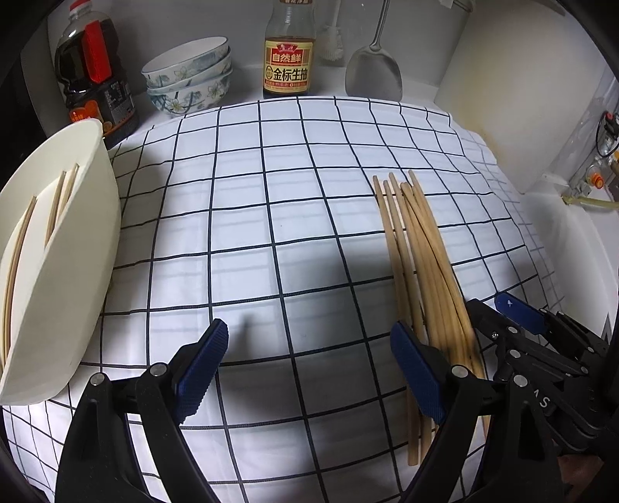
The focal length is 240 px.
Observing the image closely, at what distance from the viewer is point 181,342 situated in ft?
0.42

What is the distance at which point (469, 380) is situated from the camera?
0.204 feet

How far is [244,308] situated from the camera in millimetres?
145

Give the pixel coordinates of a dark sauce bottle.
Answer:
(93, 77)

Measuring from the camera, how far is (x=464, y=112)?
312 mm

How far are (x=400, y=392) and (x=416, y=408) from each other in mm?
17

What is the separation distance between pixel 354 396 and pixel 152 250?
0.578ft

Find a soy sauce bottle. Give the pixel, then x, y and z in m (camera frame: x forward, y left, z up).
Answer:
(288, 58), at (0.211, 0.025, 0.243)

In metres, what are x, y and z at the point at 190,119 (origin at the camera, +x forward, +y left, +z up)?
(0.217, 0.139, 0.162)

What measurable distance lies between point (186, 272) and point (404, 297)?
15.5 cm

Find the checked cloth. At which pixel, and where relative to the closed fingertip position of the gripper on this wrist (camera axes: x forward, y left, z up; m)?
[271,213], offset (0.052, 0.030, 0.071)

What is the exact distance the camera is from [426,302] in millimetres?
157

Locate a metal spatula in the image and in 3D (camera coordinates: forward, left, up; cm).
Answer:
[373,70], at (24.3, -8.9, 26.1)

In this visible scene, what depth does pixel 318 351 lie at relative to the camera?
0.450ft

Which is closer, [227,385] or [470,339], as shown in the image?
[227,385]

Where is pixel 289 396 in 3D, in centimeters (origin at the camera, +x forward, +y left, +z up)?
(12.2, 1.2, -8.0)

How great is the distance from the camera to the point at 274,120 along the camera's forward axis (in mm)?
231

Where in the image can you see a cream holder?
[62, 271]

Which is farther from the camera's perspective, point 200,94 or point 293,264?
point 200,94

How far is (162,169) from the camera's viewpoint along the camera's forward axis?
0.20 metres

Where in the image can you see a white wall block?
[503, 97]

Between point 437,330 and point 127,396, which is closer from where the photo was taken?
point 127,396

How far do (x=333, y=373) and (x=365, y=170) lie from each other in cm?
18.4
